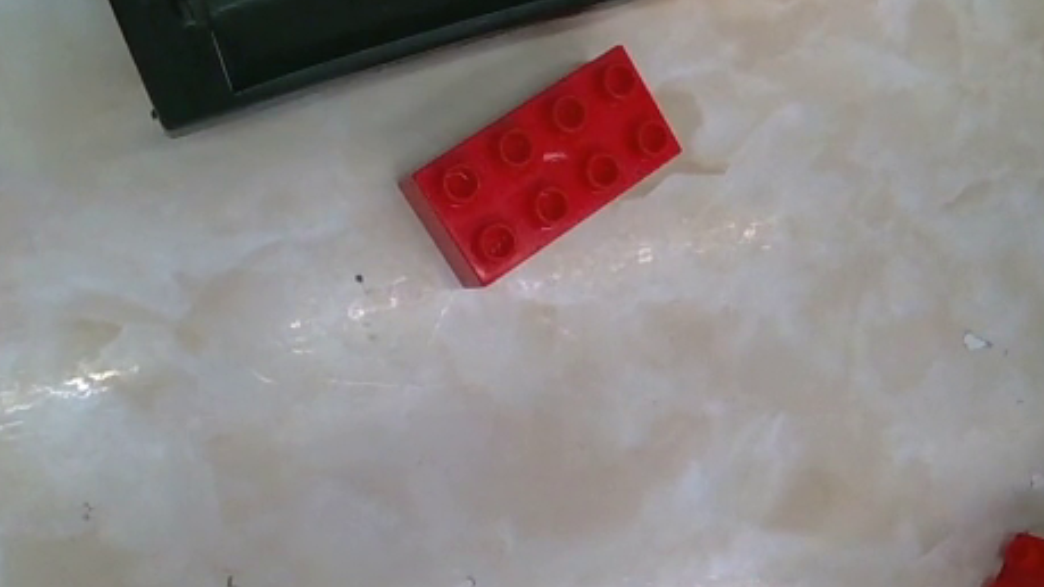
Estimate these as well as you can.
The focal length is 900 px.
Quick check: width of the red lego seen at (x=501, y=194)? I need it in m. approximately 0.031 meters
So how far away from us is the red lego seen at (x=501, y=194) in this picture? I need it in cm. approximately 21.8 centimeters
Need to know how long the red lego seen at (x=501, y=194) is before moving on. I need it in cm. approximately 6.5 centimeters
